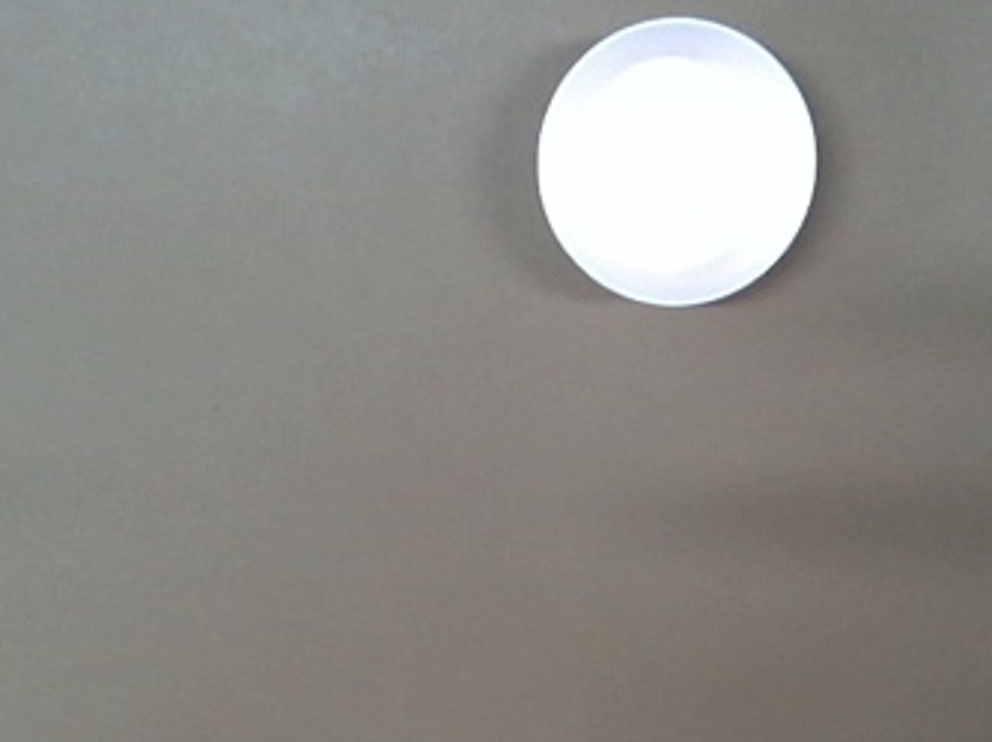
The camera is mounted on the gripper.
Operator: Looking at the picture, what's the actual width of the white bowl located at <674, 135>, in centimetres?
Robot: 12.1
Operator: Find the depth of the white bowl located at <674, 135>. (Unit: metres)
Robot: 0.535
